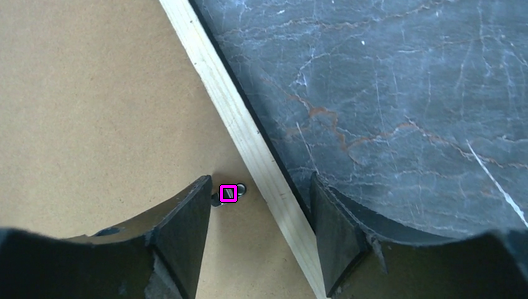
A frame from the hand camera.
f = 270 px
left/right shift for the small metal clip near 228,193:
left: 0.018 m
